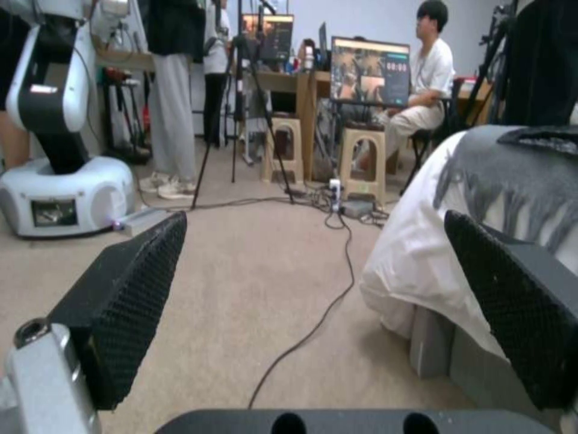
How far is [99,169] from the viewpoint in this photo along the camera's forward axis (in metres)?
1.433

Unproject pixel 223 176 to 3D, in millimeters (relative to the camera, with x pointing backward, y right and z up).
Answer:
(-2372, -544, 241)

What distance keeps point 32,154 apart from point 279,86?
170.2cm

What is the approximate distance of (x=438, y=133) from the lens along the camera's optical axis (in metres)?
2.348

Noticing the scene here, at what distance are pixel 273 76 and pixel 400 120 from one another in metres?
1.069

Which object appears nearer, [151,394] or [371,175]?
[151,394]

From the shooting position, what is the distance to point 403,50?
2.074 meters

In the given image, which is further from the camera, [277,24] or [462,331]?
[277,24]

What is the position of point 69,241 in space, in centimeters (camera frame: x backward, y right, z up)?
(-131.7, -99.7, -8.4)

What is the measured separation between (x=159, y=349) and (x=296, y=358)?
0.385 metres

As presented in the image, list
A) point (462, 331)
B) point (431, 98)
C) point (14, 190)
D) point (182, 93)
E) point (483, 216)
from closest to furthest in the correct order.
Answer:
1. point (483, 216)
2. point (462, 331)
3. point (14, 190)
4. point (182, 93)
5. point (431, 98)

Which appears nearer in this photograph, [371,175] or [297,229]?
[297,229]

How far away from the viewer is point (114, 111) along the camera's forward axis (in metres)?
2.578

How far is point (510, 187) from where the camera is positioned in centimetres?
53.2

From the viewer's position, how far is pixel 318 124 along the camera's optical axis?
7.947ft

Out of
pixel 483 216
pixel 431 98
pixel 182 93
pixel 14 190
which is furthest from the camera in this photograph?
pixel 431 98

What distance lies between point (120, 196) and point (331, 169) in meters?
1.531

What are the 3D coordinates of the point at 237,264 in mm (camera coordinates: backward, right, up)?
(-1263, -228, -153)

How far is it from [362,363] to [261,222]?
0.937m

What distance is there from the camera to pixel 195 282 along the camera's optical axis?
3.653ft

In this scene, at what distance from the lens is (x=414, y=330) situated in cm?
85.9

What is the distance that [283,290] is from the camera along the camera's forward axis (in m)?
1.140

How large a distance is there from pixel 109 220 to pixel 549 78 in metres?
1.787
